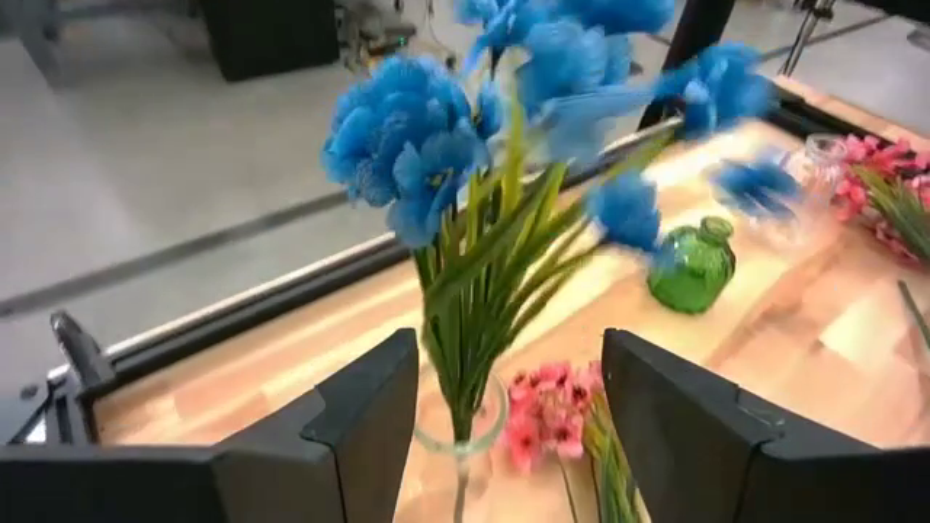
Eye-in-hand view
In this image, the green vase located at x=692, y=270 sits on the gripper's right.
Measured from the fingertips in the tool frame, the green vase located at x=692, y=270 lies 7.0 inches right, 3.3 inches down and 10.9 inches forward.
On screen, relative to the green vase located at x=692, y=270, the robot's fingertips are lower.
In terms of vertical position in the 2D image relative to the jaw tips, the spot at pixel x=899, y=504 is further down.
